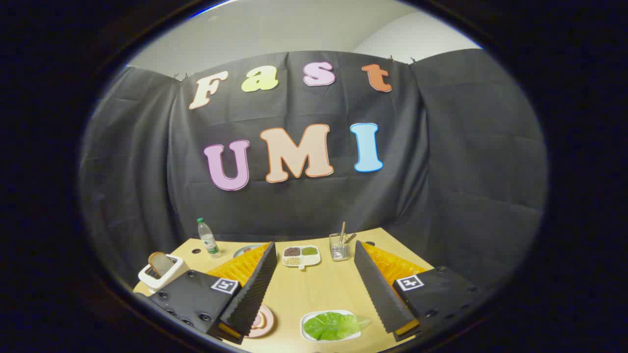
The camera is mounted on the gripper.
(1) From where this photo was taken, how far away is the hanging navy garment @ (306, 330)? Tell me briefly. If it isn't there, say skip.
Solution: skip
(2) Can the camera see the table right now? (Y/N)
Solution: Y
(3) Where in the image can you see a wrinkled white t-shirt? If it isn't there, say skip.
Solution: skip
